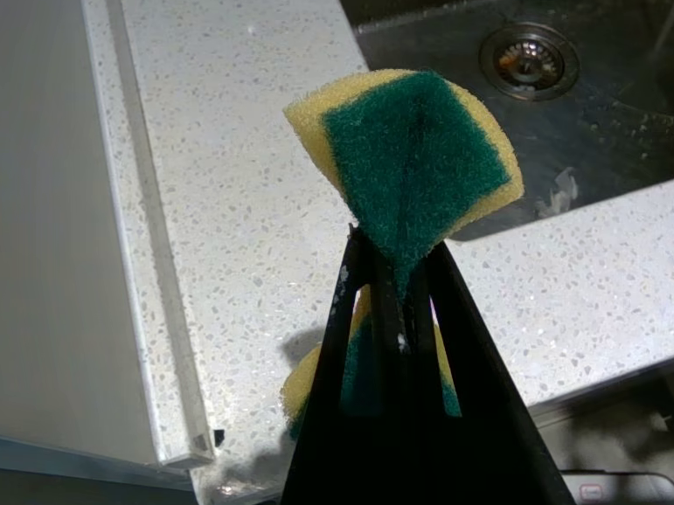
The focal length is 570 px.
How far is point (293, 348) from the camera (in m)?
0.278
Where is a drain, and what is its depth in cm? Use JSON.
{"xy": [529, 58], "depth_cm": 65.5}
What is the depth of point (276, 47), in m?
0.364
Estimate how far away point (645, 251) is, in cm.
29.8
